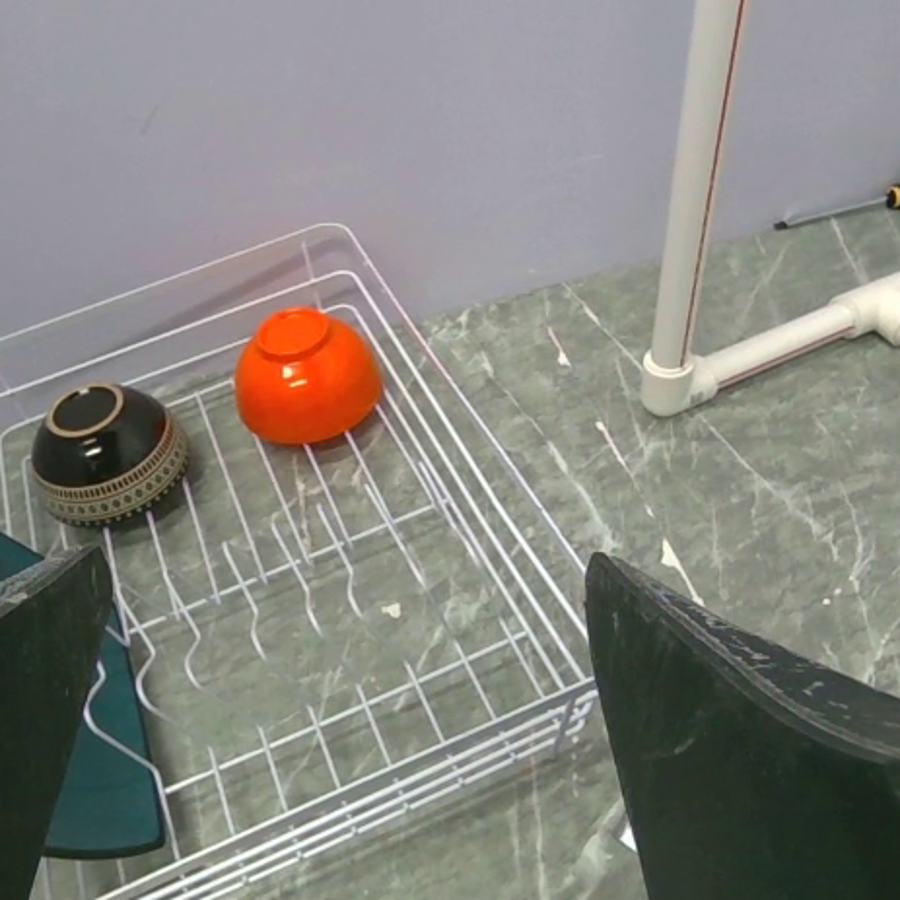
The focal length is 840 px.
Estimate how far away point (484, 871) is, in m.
0.425
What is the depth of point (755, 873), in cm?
8.2
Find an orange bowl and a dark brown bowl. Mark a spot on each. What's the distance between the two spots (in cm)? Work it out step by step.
Orange bowl: pixel (310, 374), depth ≈ 58.1 cm
Dark brown bowl: pixel (109, 446), depth ≈ 55.9 cm
Offset across the image ≈ 14.1 cm
Depth offset = 58.1 - 55.9 = 2.2 cm
Total distance = √(offset across the image² + depth offset²) = √(14.1² + 2.2²) = 14.3 cm
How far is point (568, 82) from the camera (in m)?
0.593
